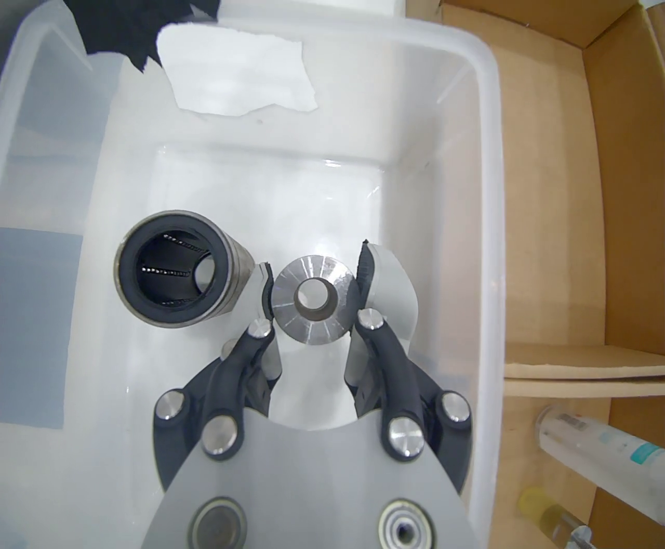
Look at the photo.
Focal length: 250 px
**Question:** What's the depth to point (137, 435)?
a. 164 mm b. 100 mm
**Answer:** a.

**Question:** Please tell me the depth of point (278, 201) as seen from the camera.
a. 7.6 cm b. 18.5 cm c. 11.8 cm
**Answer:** b.

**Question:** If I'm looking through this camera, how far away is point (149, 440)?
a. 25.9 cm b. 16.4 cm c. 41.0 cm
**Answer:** b.

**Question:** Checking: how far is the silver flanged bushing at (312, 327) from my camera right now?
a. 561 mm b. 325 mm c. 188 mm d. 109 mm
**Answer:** d.

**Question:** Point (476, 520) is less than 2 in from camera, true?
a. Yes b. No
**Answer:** b.

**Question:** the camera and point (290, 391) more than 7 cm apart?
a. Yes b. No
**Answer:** a.

